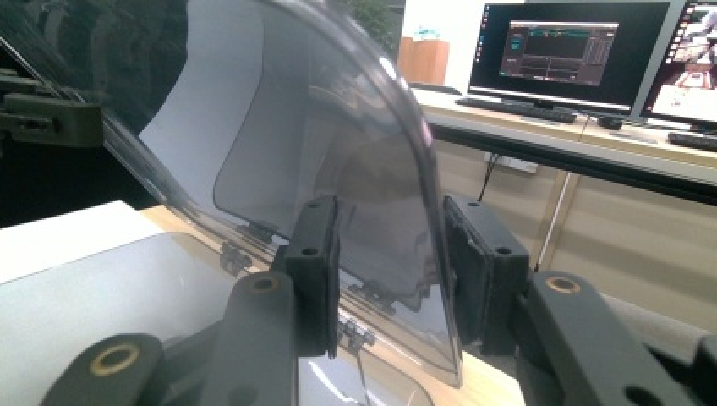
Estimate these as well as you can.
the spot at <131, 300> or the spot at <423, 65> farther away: The spot at <423, 65>
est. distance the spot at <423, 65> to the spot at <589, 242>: 3.272 m
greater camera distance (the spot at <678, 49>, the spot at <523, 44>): The spot at <523, 44>
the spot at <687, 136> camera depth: 1.129 m
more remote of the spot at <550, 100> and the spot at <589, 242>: The spot at <550, 100>
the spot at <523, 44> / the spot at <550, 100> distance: 0.241 m
